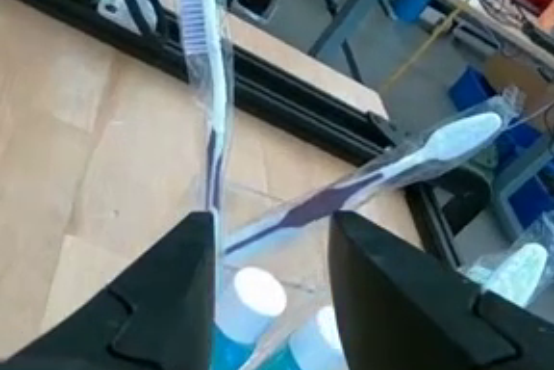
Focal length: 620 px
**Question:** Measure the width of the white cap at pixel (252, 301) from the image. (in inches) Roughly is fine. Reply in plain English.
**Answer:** 1 inch or so.

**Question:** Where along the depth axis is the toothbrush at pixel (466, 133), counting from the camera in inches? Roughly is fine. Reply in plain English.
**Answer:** The camera is 10 inches from the toothbrush at pixel (466, 133).

